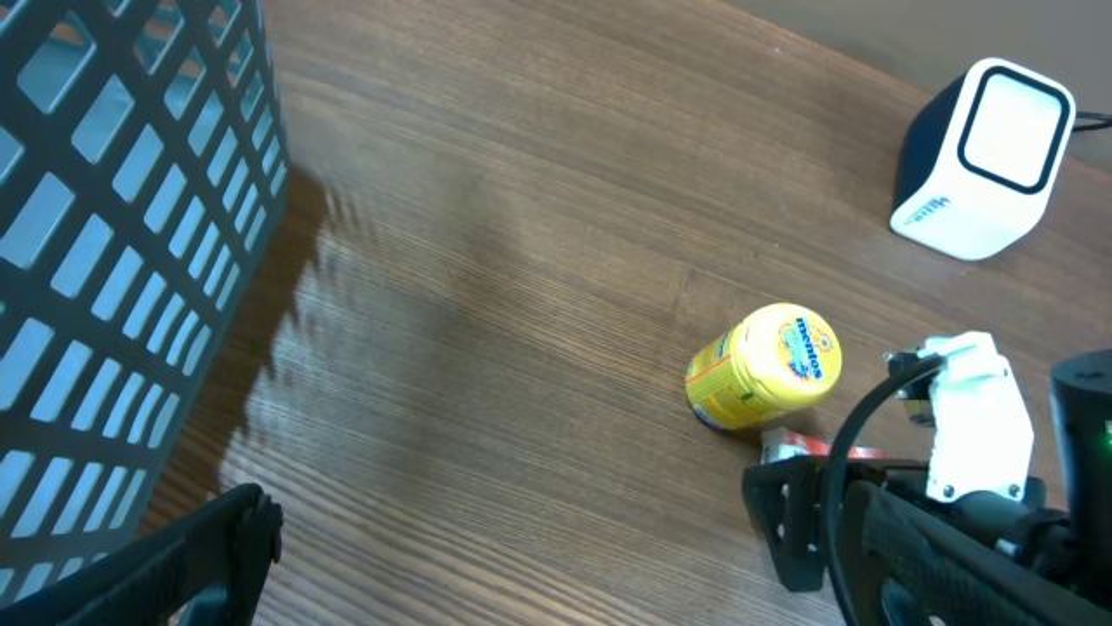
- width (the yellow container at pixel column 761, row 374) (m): 0.053
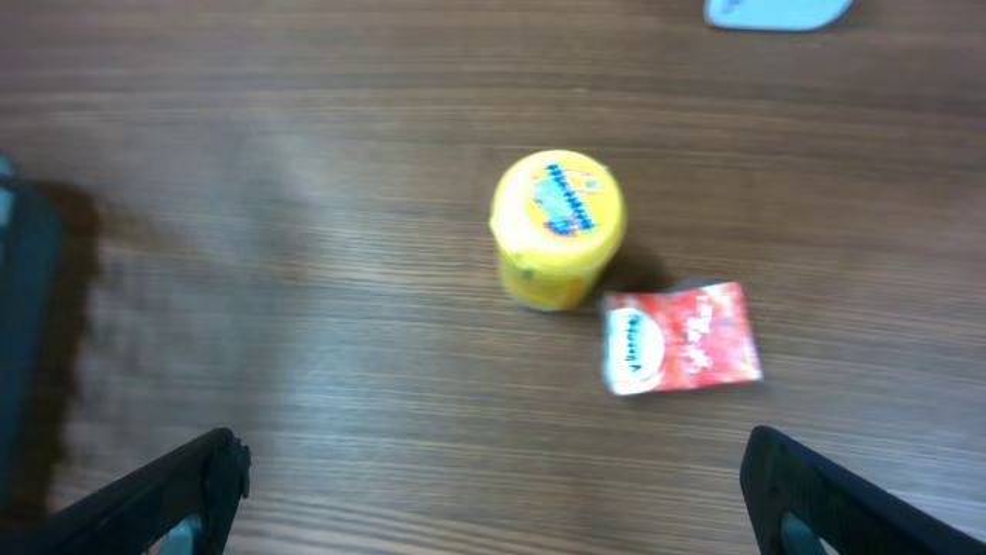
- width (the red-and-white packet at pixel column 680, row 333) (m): 0.049
